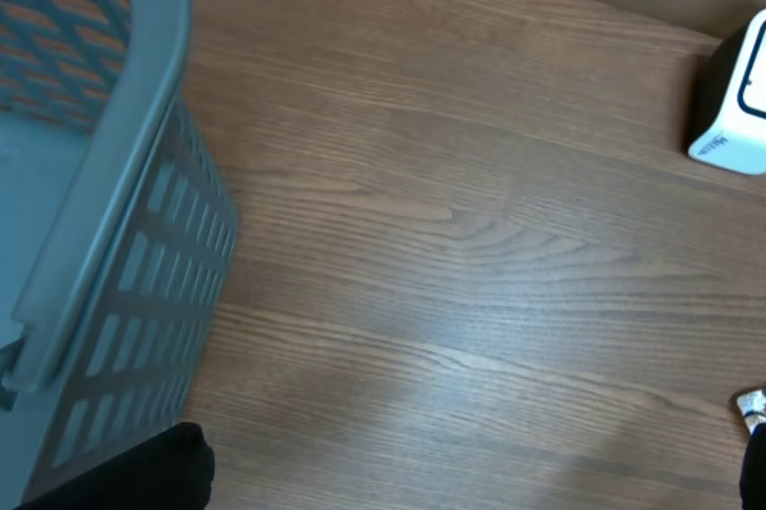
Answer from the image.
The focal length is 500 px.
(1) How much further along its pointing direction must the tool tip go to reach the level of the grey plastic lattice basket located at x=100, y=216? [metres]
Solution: 0.081 metres
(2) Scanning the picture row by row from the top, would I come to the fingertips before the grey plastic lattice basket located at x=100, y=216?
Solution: no
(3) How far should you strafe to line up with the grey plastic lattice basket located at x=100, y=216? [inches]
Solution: 4.5 inches left
